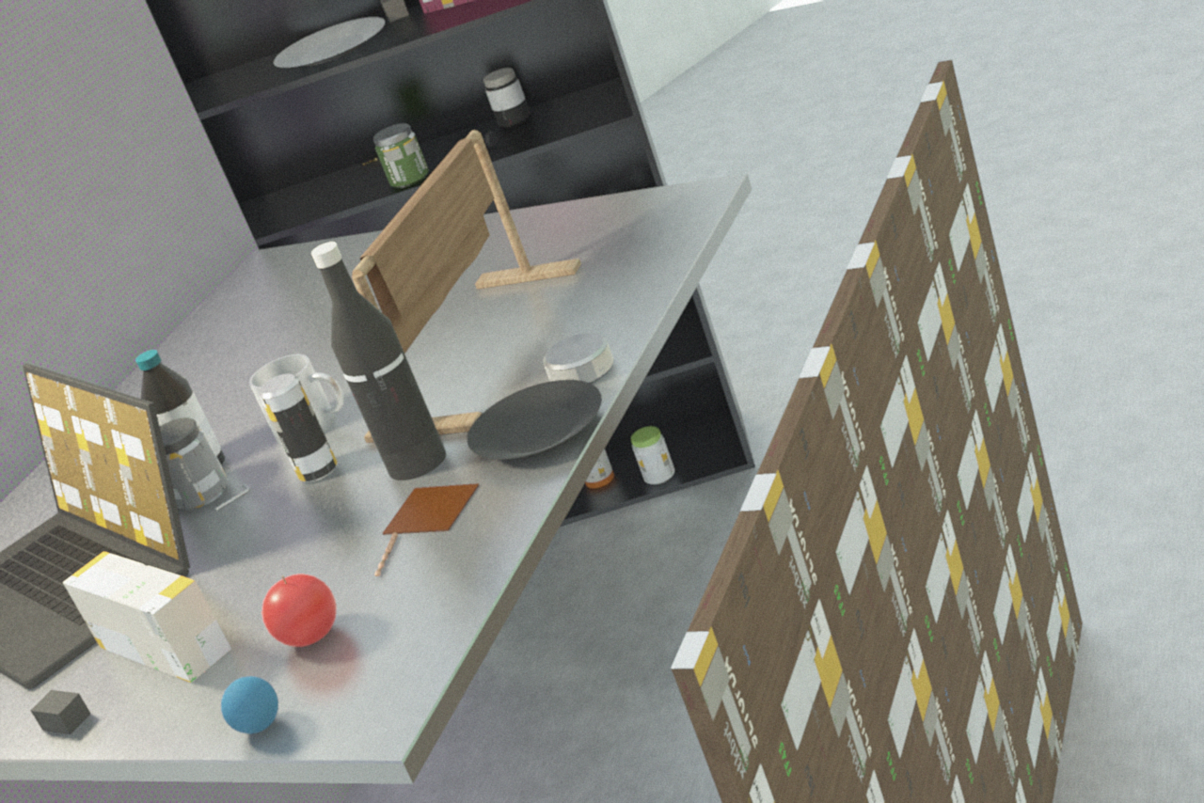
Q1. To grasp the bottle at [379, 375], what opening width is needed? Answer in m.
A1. roughly 0.07 meters

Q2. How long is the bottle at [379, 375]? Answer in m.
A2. around 0.31 meters

